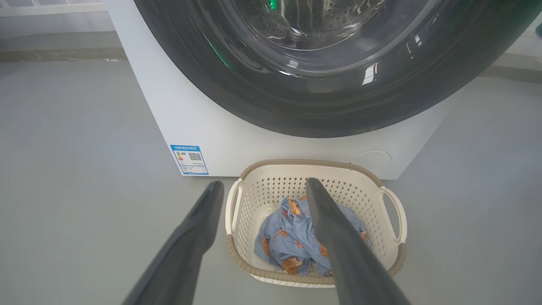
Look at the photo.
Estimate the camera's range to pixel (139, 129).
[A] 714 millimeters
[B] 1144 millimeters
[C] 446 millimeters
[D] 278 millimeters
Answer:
[A]
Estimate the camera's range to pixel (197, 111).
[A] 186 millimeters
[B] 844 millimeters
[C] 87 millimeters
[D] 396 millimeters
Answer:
[D]
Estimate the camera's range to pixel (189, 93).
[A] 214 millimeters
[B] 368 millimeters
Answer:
[B]
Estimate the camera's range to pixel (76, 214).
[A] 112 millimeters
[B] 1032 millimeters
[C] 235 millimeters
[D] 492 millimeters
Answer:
[D]
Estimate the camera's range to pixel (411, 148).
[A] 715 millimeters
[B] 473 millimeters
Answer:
[B]
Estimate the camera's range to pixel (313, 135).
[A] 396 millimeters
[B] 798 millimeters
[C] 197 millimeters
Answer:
[A]
